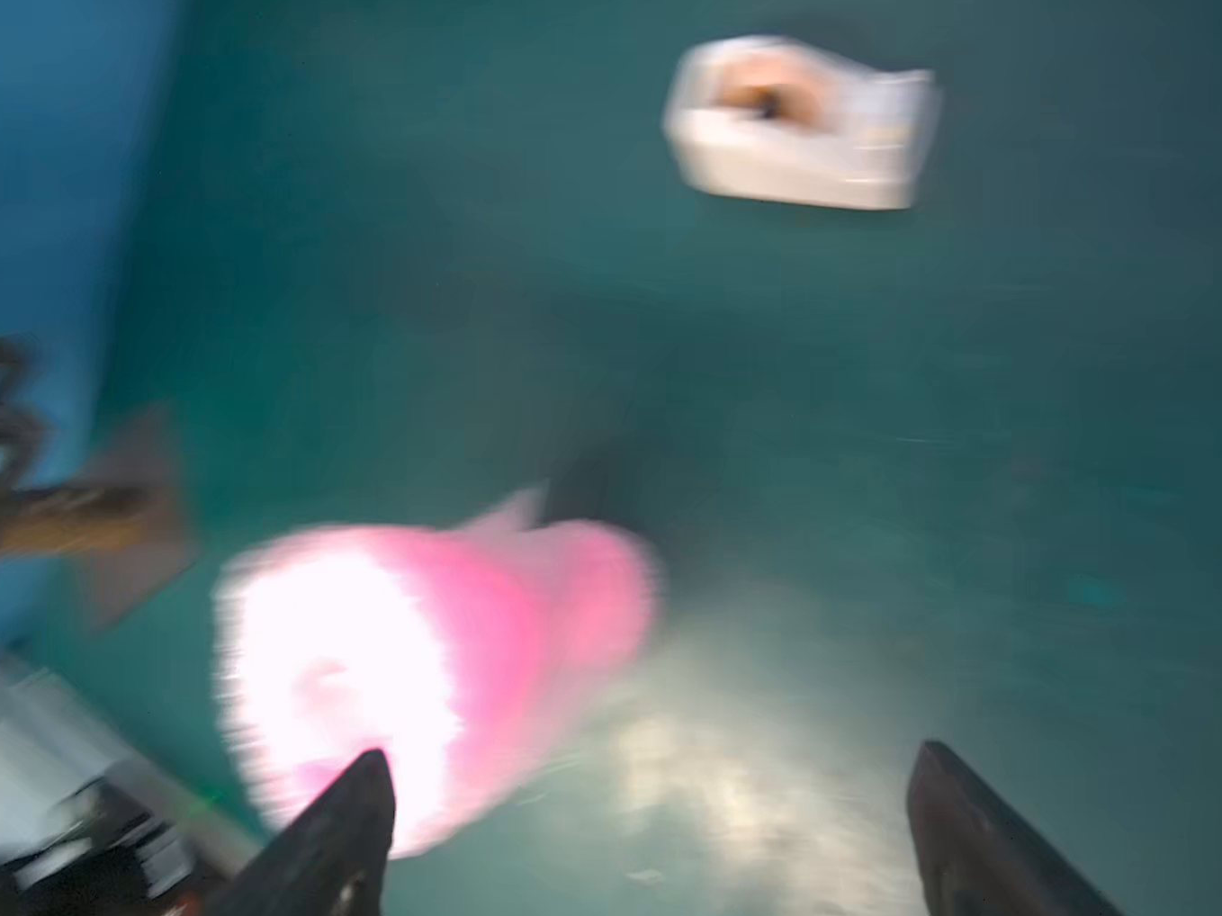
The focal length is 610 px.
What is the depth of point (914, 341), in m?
0.311
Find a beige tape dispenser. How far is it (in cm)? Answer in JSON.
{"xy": [802, 128], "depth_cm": 30.1}
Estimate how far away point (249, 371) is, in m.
0.497
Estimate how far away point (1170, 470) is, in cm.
26.7
